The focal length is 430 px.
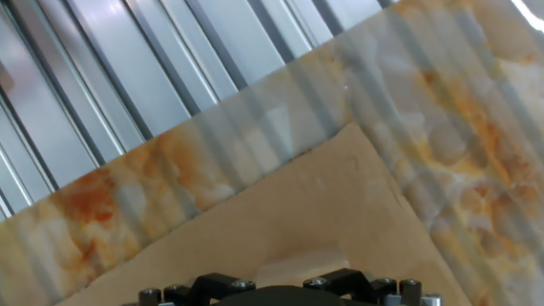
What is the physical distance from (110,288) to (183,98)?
0.148 meters

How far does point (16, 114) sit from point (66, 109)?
0.038 metres

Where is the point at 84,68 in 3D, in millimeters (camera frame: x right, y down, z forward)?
(-140, -63, 329)

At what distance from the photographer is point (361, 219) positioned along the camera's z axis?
0.304 metres

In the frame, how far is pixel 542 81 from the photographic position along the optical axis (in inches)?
11.99

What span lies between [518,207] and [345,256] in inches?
5.02

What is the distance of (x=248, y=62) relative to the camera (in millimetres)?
320

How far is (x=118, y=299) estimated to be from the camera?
0.313m

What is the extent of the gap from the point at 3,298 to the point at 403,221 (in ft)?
0.984

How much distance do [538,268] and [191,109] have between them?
0.274 metres

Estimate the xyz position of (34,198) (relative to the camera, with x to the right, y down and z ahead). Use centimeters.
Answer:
(-17.8, 3.4, 32.8)

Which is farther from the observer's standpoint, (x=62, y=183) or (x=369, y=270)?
(x=62, y=183)

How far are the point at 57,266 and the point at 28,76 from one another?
144mm

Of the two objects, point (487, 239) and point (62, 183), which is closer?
point (487, 239)

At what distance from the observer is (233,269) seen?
1.012 ft

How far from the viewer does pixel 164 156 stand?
12.63 inches

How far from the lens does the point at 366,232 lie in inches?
11.93

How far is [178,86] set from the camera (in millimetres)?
323

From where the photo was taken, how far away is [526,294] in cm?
29.9

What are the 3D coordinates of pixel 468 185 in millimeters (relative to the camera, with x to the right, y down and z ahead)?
(140, 23, 305)
